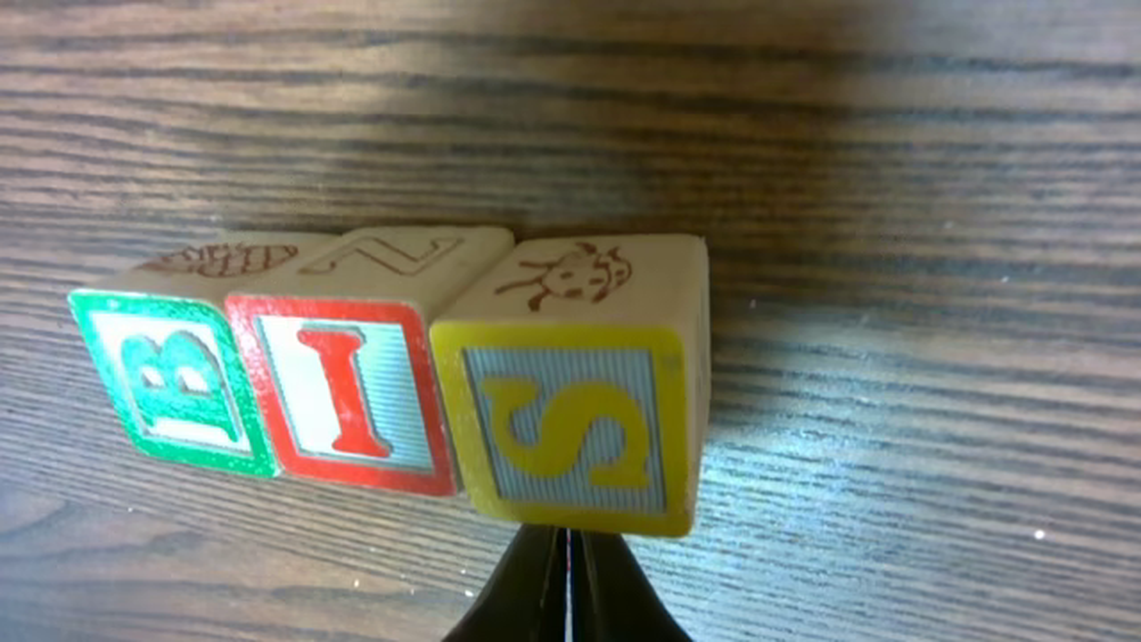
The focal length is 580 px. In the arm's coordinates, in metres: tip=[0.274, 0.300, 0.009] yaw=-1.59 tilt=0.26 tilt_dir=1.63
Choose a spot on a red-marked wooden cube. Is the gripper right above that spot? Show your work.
Red-marked wooden cube: pixel (330, 321)
Spot straight below the gripper: (586, 467)
Error right in the image ≈ -0.026 m
Error up in the image ≈ 0.042 m
Image right, in the arm's axes = (cos(yaw), sin(yaw)) = (cos(-1.59), sin(-1.59)) = (-0.019, -1.000)
Image up, in the arm's axes = (-sin(yaw), cos(yaw)) = (1.000, -0.019)
Move = error right · image right + error up · image up = -0.026 · (-0.019, -1.000) + 0.042 · (1.000, -0.019) = (0.042, 0.025) m
Goal = tip + move = (0.274, 0.300) + (0.042, 0.025) = (0.316, 0.325) m
Length of the move = √(0.042² + 0.025²) = 0.049 m
Lined up (within 0.02 m)? 0.049 ≥ 0.02, so no
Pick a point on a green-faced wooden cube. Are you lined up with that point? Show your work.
Green-faced wooden cube: pixel (148, 312)
Spot straight below the gripper: (586, 467)
Error right in the image ≈ -0.057 m
Error up in the image ≈ 0.039 m
Image right, in the arm's axes = (cos(yaw), sin(yaw)) = (cos(-1.59), sin(-1.59)) = (-0.019, -1.000)
Image up, in the arm's axes = (-sin(yaw), cos(yaw)) = (1.000, -0.019)
Move = error right · image right + error up · image up = -0.057 · (-0.019, -1.000) + 0.039 · (1.000, -0.019) = (0.040, 0.056) m
Goal = tip + move = (0.274, 0.300) + (0.040, 0.056) = (0.314, 0.356) m
Length of the move = √(0.040² + 0.056²) = 0.069 m
Lined up (within 0.02 m)? 0.069 ≥ 0.02, so no
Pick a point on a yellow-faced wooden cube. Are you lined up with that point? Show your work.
Yellow-faced wooden cube: pixel (573, 337)
Spot straight below the gripper: (586, 467)
Error right in the image ≈ 0.005 m (measured in the arm's xy plane; from this camera angle, the point appears left of the landing spot)
Error up in the image ≈ 0.044 m
Image right, in the arm's axes = (cos(yaw), sin(yaw)) = (cos(-1.59), sin(-1.59)) = (-0.019, -1.000)
Image up, in the arm's axes = (-sin(yaw), cos(yaw)) = (1.000, -0.019)
Move = error right · image right + error up · image up = 0.005 · (-0.019, -1.000) + 0.044 · (1.000, -0.019) = (0.044, -0.006) m
Goal = tip + move = (0.274, 0.300) + (0.044, -0.006) = (0.318, 0.294) m
Length of the move = √(0.044² + (-0.006)²) = 0.044 m
Lined up (within 0.02 m)? 0.044 ≥ 0.02, so no
